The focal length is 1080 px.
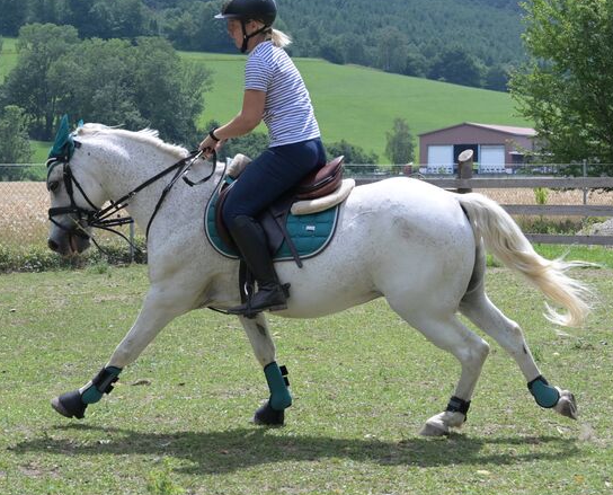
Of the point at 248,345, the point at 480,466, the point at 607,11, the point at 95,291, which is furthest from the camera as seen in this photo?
the point at 607,11

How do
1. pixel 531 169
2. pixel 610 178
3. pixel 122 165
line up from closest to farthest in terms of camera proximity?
pixel 122 165
pixel 610 178
pixel 531 169

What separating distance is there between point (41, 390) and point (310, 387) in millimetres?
2342

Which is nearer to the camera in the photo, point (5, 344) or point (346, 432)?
point (346, 432)

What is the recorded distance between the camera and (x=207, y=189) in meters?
7.89

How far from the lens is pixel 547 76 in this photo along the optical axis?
2857cm

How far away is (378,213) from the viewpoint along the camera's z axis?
7344 millimetres

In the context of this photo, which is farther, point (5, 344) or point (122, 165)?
point (5, 344)

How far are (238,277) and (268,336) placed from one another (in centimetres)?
63

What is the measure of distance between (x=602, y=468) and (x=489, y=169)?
48985mm

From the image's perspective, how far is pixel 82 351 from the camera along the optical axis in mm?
11476

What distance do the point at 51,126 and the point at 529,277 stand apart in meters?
74.1

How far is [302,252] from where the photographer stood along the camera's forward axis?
7.44 meters

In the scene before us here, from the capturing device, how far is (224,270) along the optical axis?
7760 millimetres

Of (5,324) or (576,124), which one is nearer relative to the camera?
(5,324)

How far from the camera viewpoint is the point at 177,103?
7719 centimetres

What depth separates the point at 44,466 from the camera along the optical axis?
6.66 metres

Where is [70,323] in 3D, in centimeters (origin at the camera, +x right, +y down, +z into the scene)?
(-295, 94, 1344)

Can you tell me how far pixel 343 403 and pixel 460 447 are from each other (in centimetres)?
169

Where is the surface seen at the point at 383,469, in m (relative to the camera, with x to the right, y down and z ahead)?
(0.47, 1.35, 6.53)

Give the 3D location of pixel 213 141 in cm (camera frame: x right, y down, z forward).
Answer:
(-67, -77, 779)

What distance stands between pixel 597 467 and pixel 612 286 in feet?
32.0

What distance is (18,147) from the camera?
5825 cm
